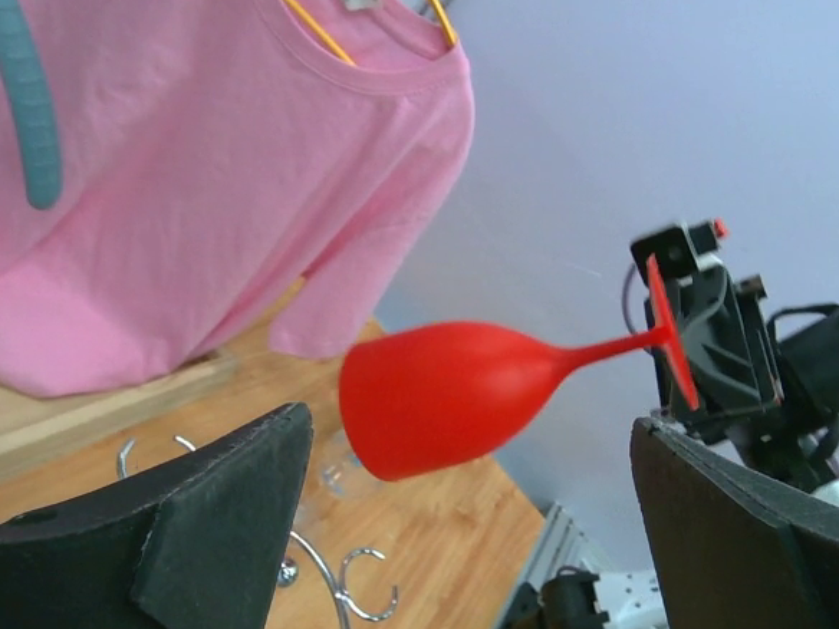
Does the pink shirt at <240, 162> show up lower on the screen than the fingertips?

No.

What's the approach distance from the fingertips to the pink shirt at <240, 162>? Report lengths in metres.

0.349 metres.

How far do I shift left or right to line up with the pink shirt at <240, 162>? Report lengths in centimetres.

20.5 centimetres to the left.

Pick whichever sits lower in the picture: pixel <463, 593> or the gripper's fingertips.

Pixel <463, 593>.

